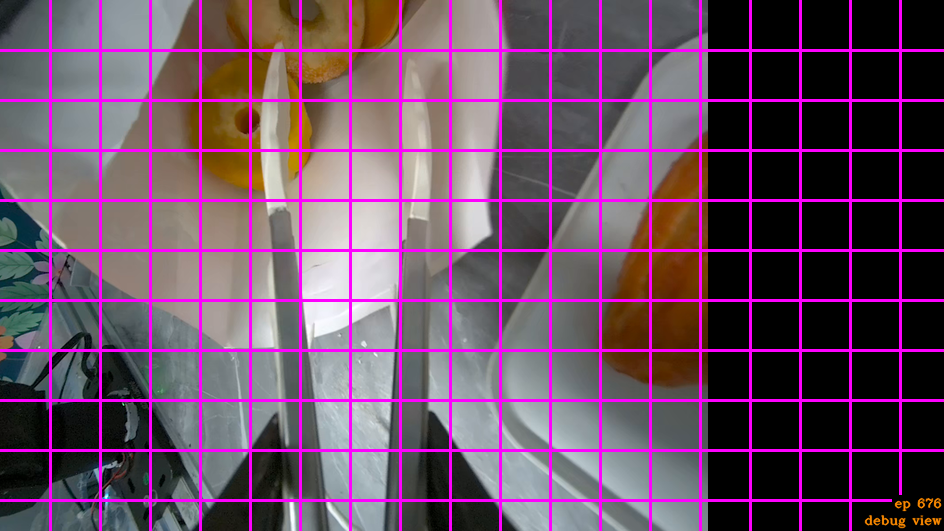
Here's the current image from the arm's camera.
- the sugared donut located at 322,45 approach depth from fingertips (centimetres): 14.2
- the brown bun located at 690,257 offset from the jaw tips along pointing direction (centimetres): 4.5
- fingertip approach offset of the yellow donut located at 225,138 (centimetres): 12.7
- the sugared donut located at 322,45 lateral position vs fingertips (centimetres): 1.5 left
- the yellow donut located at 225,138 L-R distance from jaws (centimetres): 7.3 left
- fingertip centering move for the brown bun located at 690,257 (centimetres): 13.9 right, then 3.3 up
